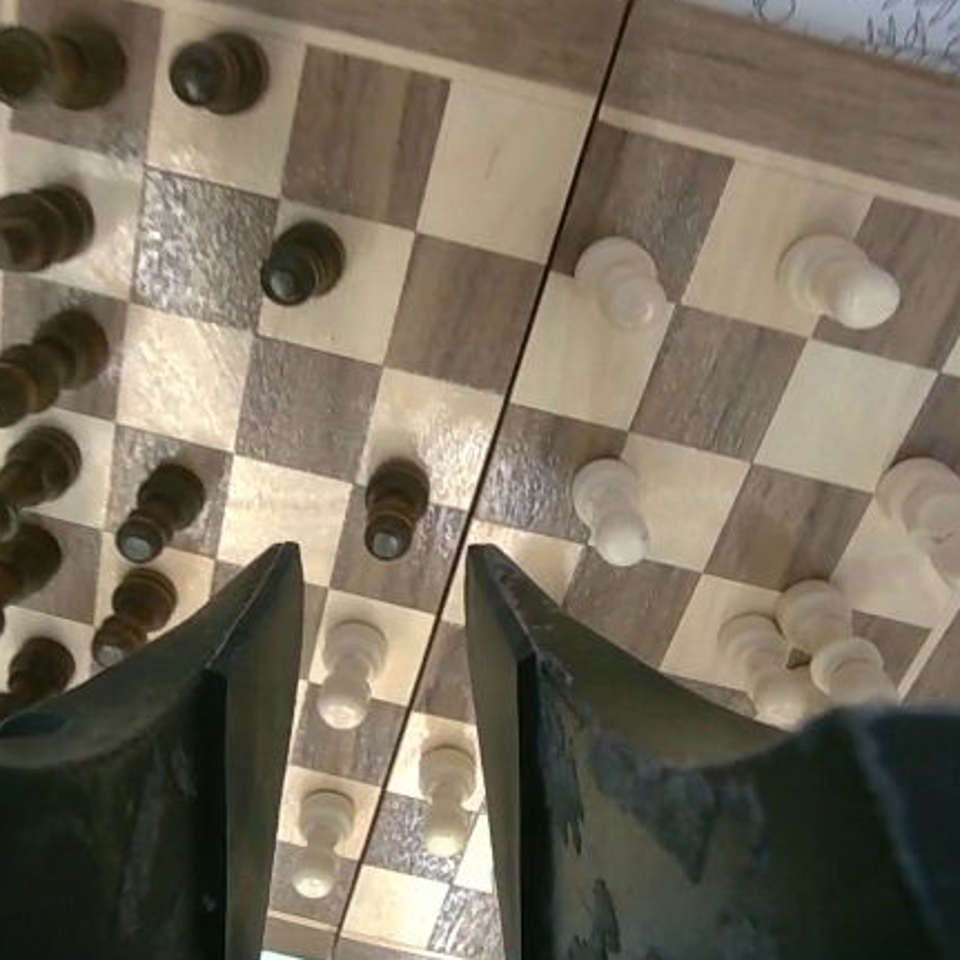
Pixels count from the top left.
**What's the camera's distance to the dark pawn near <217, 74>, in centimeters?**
15.2

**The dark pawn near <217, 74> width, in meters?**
0.014

